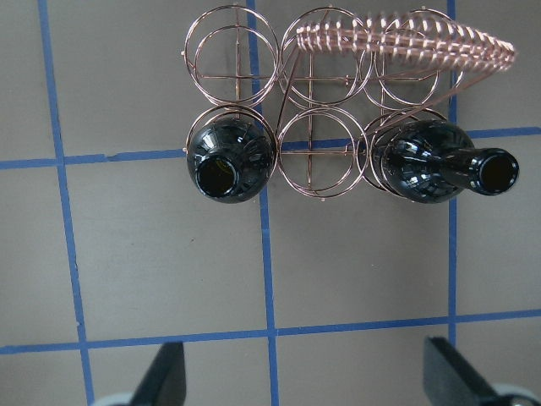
Q1. camera to the spot at pixel x=452, y=49 distance pls
A1. It's 15.5 cm away.

Q2. Checking: how far is the spot at pixel x=357, y=118 from my camera right now?
A2. About 47.6 cm.

Q3. If I'm looking through this camera, how far away is the spot at pixel x=51, y=392?
A3. It's roughly 51.4 cm from the lens.

Q4. Depth comparison between the spot at pixel x=238, y=44 and the spot at pixel x=322, y=41: which is farther?
A4. The spot at pixel x=238, y=44 is the farther one.

Q5. distance camera the spot at pixel x=186, y=349
A5. About 51.0 cm from the camera.

Q6. I'd like the distance from the camera to the spot at pixel x=48, y=272.
A6. The camera is 49.3 cm from the spot at pixel x=48, y=272.

Q7. Can you measure the spot at pixel x=357, y=118 to the spot at pixel x=186, y=349?
A7. I'd say 36.7 cm.

